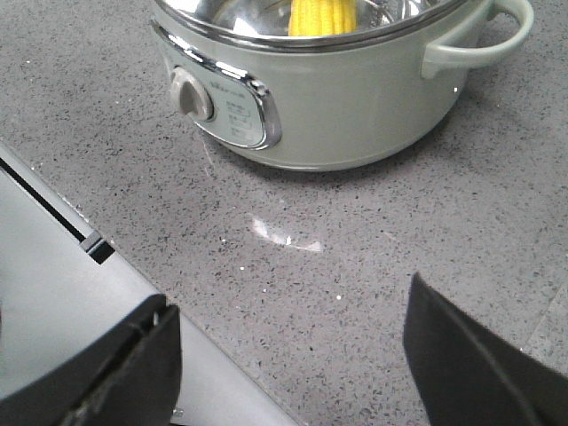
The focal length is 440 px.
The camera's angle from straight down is 30°.
